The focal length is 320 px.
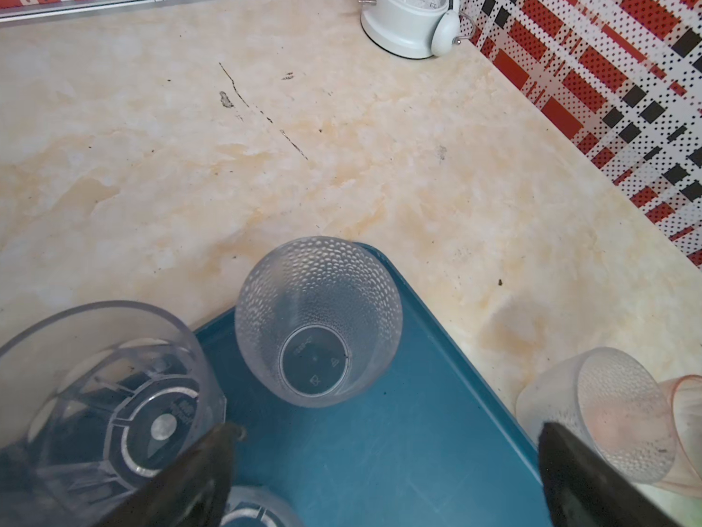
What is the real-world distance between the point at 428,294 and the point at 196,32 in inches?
14.48

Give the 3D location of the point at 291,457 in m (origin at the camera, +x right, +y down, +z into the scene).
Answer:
(-0.037, 0.118, 0.215)

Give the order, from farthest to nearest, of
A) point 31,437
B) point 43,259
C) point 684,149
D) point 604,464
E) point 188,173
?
point 684,149 → point 188,173 → point 43,259 → point 31,437 → point 604,464

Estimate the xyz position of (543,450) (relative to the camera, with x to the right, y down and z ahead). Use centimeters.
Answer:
(5.6, 5.1, 8.7)

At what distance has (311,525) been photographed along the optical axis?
20.2 cm

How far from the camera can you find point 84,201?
270mm

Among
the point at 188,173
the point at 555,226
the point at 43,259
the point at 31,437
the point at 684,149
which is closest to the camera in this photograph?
the point at 31,437

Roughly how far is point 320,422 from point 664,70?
0.547 m

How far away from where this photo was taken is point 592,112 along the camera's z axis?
44.0cm

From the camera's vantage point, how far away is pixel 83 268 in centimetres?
24.9

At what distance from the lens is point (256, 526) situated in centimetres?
19.8

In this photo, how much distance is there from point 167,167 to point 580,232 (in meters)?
0.436

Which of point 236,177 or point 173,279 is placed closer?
point 173,279

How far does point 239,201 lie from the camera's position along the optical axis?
29.3cm

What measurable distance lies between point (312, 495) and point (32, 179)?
0.983 ft

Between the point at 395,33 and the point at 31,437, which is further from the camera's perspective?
the point at 395,33

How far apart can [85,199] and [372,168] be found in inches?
9.50

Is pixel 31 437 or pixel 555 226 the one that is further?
pixel 555 226

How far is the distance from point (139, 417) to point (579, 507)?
0.764ft

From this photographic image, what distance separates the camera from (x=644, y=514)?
57mm

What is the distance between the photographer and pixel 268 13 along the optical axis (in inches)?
16.07

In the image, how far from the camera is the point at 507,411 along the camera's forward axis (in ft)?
0.790

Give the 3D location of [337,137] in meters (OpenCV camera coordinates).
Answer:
(-0.012, -0.127, 0.345)
